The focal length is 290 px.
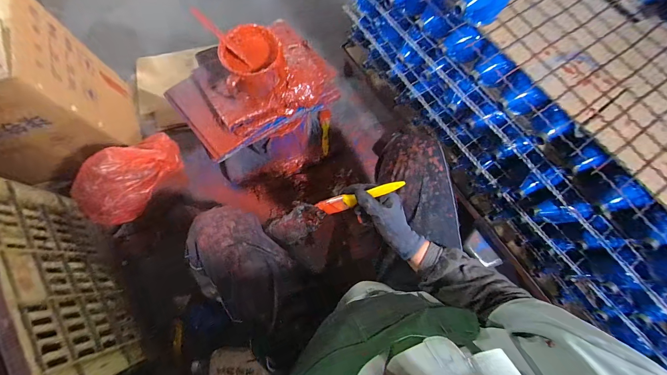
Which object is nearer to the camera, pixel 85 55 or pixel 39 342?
pixel 39 342

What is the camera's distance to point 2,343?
0.452 metres

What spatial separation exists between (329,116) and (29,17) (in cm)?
80.5

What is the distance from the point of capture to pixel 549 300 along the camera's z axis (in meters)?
0.795

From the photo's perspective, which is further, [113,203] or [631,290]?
[113,203]

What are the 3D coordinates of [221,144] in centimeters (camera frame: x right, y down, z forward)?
(-28.2, -10.9, 73.5)

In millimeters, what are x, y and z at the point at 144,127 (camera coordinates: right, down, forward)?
(-693, -221, 1066)

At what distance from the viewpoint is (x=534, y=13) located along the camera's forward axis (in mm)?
591

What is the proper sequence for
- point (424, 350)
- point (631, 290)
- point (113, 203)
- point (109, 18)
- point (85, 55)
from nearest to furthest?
point (424, 350), point (631, 290), point (113, 203), point (85, 55), point (109, 18)

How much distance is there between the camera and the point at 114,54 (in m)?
1.179

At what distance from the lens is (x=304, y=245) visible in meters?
0.968

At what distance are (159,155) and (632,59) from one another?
1078mm

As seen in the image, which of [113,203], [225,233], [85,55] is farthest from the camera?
[85,55]

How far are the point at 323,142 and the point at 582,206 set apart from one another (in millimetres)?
687

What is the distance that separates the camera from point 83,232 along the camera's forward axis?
2.663ft

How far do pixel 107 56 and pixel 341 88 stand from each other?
95.2cm

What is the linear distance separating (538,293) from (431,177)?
562 millimetres

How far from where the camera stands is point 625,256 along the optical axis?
1.863ft

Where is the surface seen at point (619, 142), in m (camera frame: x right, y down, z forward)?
(0.551, -0.086, 0.560)

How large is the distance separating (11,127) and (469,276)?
112.6cm

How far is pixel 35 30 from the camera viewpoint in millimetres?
722

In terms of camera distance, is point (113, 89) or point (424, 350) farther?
point (113, 89)

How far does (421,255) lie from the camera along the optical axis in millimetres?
510
